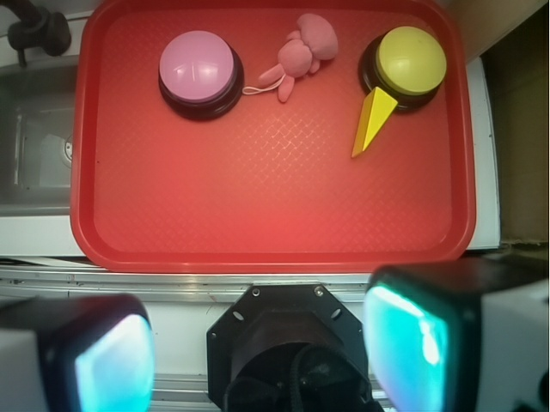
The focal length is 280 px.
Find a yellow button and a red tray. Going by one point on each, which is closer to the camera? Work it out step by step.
Yellow button: at (411, 59), depth ≈ 26.1 cm
Red tray: at (259, 223), depth ≈ 29.0 cm
Depths: 26.1 < 29.0
Closer to the camera: yellow button
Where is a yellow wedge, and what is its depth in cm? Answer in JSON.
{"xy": [372, 123], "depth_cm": 26.6}
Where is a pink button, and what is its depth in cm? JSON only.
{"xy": [198, 68], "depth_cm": 26.1}
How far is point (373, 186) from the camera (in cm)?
29.5
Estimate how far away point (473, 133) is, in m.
0.288
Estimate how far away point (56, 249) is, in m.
0.287
